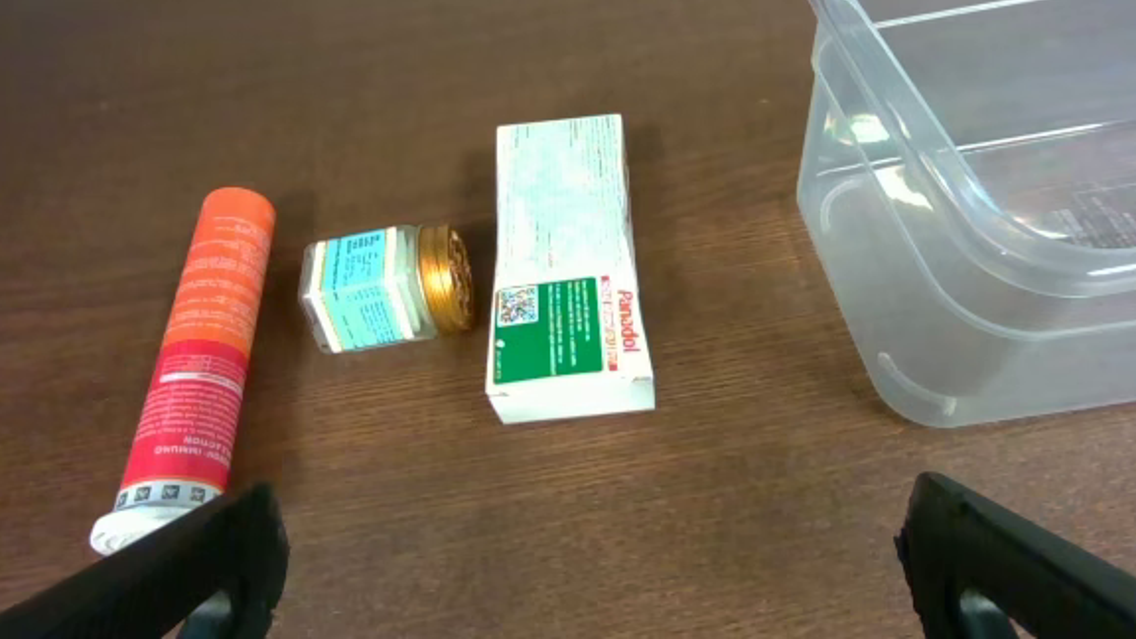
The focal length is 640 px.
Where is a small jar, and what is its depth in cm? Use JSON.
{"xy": [379, 288], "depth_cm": 21.2}
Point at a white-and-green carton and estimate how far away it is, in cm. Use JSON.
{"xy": [565, 269], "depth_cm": 21.5}
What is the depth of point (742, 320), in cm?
23.2
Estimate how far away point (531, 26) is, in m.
0.35
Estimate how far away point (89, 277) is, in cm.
27.4
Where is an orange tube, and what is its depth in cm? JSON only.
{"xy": [192, 373], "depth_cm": 20.9}
